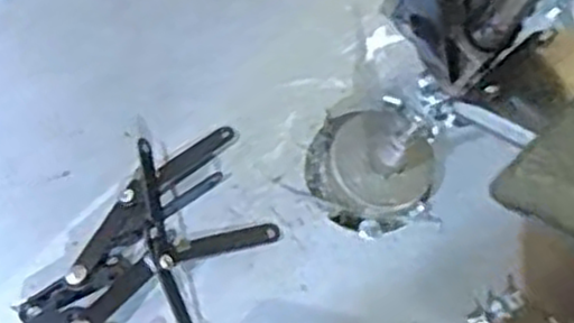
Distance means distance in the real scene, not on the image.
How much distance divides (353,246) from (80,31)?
140 mm

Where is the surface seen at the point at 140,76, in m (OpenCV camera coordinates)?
(-0.059, -0.034, 0.333)

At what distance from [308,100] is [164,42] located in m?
0.064

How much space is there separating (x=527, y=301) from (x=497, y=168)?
0.052 metres

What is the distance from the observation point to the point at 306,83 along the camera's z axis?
33.8 centimetres

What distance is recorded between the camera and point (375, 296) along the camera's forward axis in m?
0.318

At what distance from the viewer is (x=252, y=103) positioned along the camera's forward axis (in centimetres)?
33.3

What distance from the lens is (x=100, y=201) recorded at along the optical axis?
1.039ft

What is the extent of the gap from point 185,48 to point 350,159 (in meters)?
0.081

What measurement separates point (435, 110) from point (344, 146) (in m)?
0.045

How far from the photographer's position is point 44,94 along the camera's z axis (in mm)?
328

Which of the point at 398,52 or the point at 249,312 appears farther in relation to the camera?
the point at 398,52

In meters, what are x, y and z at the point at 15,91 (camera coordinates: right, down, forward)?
(-0.110, -0.028, 0.327)

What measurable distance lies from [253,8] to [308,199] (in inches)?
3.29

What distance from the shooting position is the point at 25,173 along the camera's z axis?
31.8cm

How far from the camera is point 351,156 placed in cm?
32.0

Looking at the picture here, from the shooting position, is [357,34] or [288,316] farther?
[357,34]

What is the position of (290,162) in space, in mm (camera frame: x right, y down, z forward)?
(1, 0, 329)

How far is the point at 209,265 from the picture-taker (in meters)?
0.314

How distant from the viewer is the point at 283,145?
0.330 meters

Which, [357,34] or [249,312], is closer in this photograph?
[249,312]
